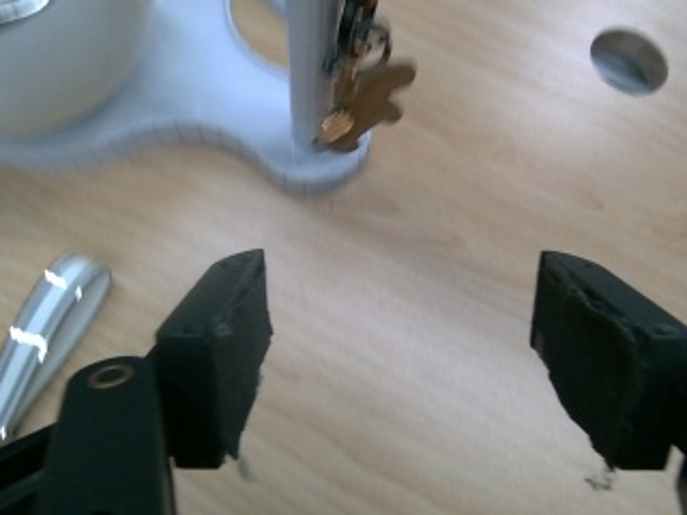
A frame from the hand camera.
The point at column 9, row 292 from the brown charm at column 359, row 95, distance in m? Roughly is fine. Answer in JSON. Answer: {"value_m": 0.17}
Please tell me the depth of the brown charm at column 359, row 95 as seen from the camera. Use m. Roughly is fine. Answer in JSON. Answer: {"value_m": 0.19}
Is the distance from the camera to the point at column 344, row 312 smaller than the distance from the camera to the point at column 576, row 43? Answer in JSON. Answer: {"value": true}
What depth would a depth sensor at the camera report for the point at column 9, row 292 in m? Roughly is fine. Answer in JSON. Answer: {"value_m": 0.21}
I want to know how far the point at column 615, row 151 is from the camera. Use m. Roughly is fine. Answer in JSON. Answer: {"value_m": 0.25}
Let me check the distance from the point at column 370, row 138 to the point at column 615, row 151. Use m. Roughly is fine. Answer in JSON. Answer: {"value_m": 0.14}
Find the depth of the point at column 370, row 138. Use m. Roughly is fine. Answer in JSON. Answer: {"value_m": 0.24}
